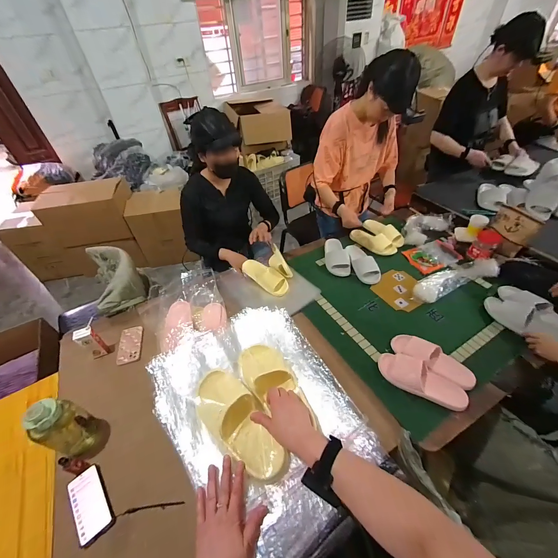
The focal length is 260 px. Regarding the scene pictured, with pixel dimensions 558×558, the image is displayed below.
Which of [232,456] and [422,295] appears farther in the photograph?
[422,295]

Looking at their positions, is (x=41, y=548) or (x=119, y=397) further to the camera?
(x=119, y=397)

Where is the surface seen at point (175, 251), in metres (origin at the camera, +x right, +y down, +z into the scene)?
(-0.943, -0.250, 2.410)

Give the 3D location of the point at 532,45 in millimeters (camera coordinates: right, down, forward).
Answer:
(1399, -1293, 1461)

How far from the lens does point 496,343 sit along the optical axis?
1047 millimetres

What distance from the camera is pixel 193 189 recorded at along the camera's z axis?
4.083 feet

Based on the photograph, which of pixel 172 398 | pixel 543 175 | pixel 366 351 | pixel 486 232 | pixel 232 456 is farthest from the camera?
pixel 543 175

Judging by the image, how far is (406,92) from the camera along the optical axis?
107.7 cm

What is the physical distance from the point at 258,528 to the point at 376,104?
142.9 centimetres

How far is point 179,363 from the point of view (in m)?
0.65

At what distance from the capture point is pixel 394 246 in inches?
56.54

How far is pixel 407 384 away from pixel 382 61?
1.23 m

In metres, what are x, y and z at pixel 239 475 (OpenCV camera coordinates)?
(-0.073, 0.361, 0.485)

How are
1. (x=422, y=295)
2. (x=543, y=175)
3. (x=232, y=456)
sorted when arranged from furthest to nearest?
(x=543, y=175) > (x=422, y=295) > (x=232, y=456)

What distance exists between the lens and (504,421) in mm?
886

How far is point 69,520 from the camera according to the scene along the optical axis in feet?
2.19

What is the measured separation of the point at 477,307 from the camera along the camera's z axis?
1119 millimetres

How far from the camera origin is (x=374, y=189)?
7.089ft

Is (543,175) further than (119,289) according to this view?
Yes

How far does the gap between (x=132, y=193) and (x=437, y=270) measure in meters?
2.40

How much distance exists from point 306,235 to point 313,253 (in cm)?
53.5

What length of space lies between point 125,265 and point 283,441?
3.710ft

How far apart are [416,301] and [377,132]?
86.7cm
